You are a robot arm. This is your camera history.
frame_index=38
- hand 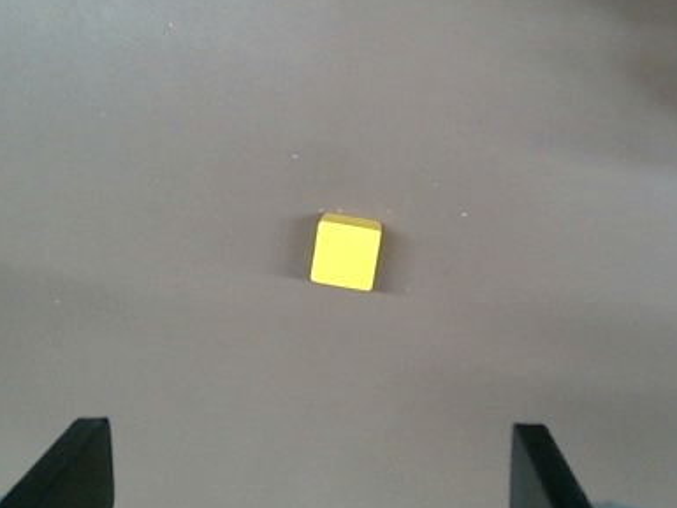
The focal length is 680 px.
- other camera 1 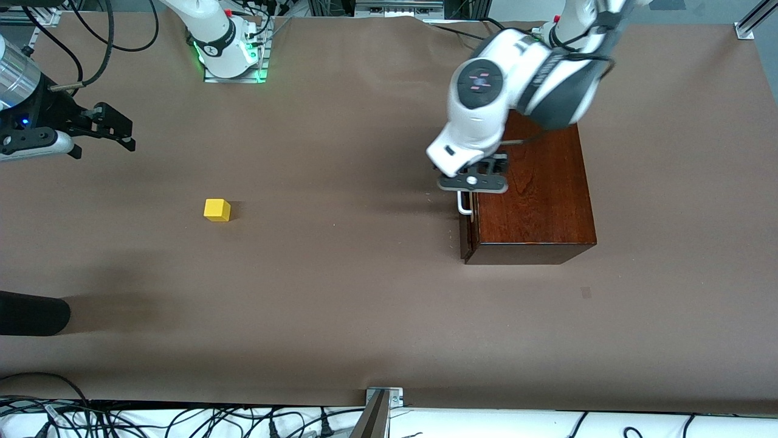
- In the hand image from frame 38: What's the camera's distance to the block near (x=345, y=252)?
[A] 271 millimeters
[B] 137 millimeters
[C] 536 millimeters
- [C] 536 millimeters
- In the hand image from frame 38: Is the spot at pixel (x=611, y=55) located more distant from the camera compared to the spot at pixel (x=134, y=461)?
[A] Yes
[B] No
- [B] No
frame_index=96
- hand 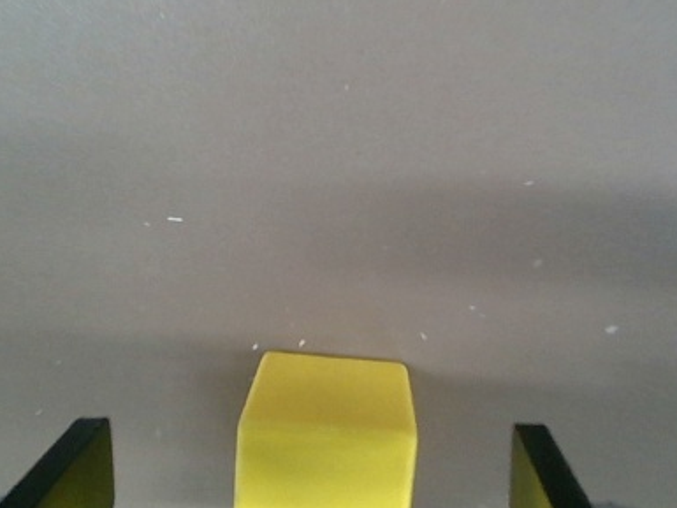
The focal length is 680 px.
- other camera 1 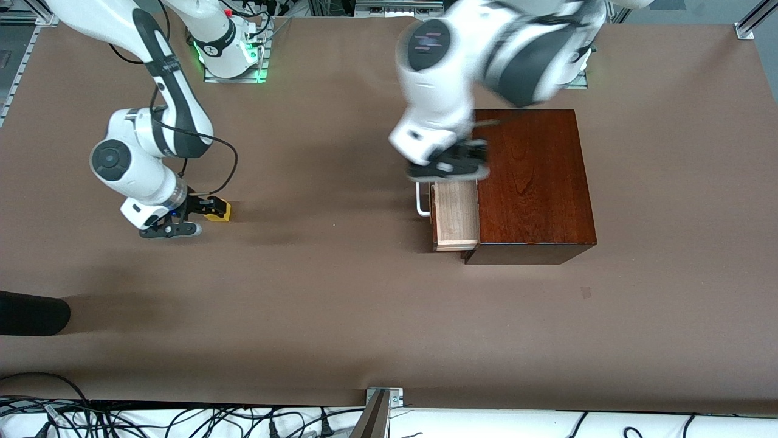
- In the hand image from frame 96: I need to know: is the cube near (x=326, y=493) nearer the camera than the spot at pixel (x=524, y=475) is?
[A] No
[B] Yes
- [A] No
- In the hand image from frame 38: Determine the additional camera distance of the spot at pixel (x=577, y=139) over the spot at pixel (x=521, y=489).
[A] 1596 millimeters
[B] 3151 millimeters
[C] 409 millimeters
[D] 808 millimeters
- [C] 409 millimeters
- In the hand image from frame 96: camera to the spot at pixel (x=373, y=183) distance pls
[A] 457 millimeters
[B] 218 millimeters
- [B] 218 millimeters
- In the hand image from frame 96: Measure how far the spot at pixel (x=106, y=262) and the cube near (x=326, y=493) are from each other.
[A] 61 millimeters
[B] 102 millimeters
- [B] 102 millimeters
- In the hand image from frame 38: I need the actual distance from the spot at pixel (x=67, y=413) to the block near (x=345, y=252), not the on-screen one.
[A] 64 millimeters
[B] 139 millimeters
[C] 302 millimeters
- [C] 302 millimeters
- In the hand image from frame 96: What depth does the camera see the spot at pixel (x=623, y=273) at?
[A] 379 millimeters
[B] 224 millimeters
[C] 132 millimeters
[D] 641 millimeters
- [B] 224 millimeters
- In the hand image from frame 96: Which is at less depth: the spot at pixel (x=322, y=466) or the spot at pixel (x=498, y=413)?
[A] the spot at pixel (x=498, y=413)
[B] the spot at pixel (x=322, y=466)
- [B] the spot at pixel (x=322, y=466)
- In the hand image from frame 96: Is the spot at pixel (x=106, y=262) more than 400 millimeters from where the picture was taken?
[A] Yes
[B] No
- [B] No
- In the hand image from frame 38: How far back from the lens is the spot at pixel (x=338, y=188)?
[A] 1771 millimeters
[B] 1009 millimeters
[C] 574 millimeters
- [C] 574 millimeters
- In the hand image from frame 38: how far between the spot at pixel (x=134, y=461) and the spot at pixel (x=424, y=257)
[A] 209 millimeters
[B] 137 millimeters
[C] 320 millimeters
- [C] 320 millimeters
